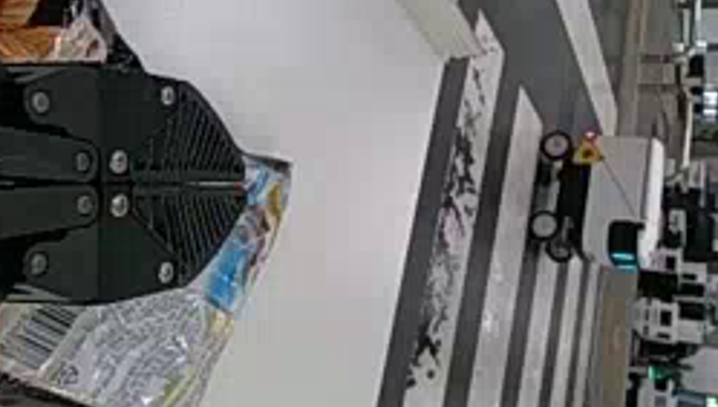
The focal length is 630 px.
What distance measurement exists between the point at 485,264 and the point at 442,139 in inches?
33.07

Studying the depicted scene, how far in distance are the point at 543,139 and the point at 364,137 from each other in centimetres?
349.8

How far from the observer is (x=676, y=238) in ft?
26.923

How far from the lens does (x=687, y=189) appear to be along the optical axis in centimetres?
799.0

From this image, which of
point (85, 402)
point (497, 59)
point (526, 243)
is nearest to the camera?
point (85, 402)

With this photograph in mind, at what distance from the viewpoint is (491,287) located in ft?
10.426

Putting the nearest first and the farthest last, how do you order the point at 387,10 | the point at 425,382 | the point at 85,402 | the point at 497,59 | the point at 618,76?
the point at 85,402
the point at 387,10
the point at 425,382
the point at 497,59
the point at 618,76

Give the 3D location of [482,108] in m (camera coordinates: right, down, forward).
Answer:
(0.584, -0.447, 2.875)

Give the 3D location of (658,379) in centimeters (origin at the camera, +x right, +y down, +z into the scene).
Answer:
(415.5, 244.9, 829.7)

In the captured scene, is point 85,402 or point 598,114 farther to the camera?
point 598,114

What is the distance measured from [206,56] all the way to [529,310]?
12.283 ft

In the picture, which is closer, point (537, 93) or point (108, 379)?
point (108, 379)

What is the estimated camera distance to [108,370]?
274mm

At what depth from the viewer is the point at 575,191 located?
367.2 centimetres

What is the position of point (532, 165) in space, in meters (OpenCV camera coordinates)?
(1.044, -0.226, 3.667)

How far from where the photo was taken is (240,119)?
0.396 meters

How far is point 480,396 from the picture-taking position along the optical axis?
3.152 meters

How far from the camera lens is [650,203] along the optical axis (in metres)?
3.455

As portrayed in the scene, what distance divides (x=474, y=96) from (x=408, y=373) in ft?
4.038

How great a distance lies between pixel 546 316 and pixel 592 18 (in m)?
2.459

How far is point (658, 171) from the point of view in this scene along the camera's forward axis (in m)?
3.574

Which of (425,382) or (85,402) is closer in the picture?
(85,402)

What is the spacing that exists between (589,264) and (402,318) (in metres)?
3.775
